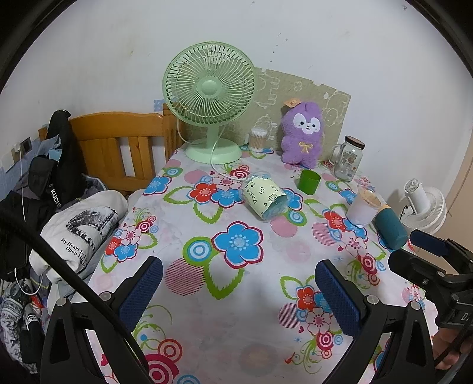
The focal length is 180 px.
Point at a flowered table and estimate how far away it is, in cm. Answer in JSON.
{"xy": [251, 295], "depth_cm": 22.6}
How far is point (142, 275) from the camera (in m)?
0.082
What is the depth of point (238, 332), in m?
0.184
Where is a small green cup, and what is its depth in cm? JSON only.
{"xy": [308, 182], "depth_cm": 41.1}
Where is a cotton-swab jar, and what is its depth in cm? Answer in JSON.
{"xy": [257, 139], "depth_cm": 56.6}
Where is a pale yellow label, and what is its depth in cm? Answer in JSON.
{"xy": [265, 196], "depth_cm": 30.7}
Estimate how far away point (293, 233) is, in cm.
32.5
